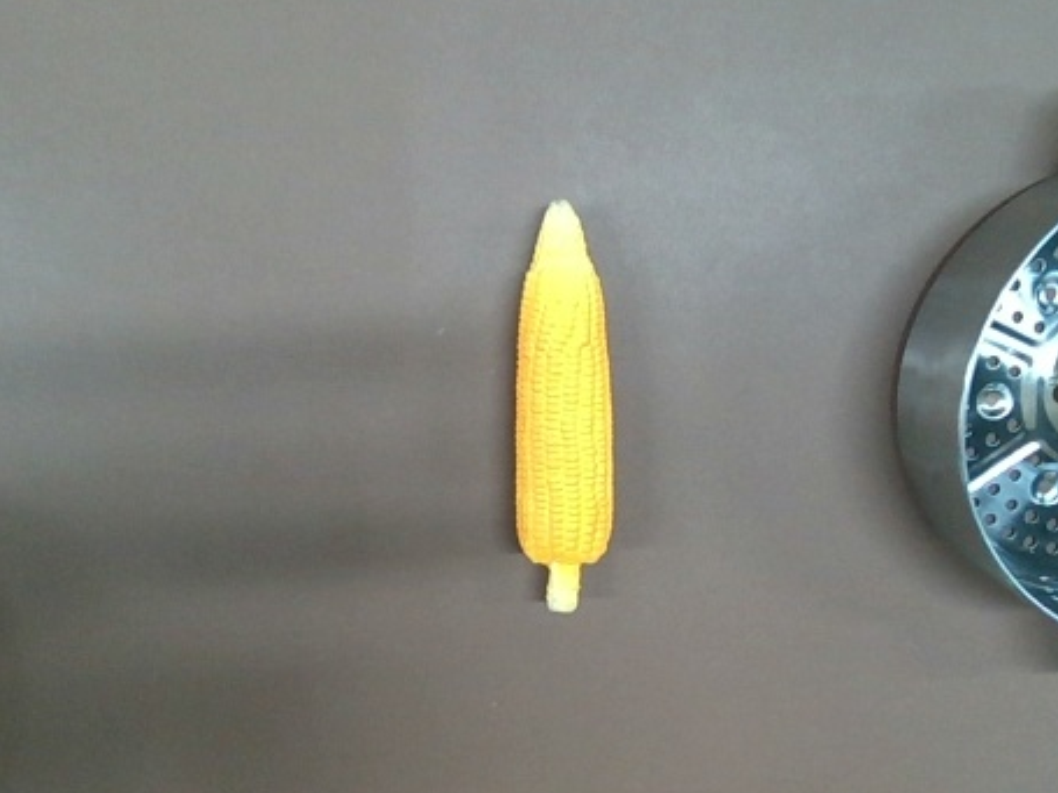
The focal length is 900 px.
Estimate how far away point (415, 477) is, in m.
0.49
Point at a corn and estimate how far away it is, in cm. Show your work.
Pixel: (566, 470)
Edge pixels: (565, 203), (565, 610)
Size in pixels = 610 - 203 = 407 px
True size ≈ 20.4 cm
Distance = focal length · true size / size in pixels = 900 · 20.4 / 407 = 45.1 cm
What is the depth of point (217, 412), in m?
0.48
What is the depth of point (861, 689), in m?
0.53
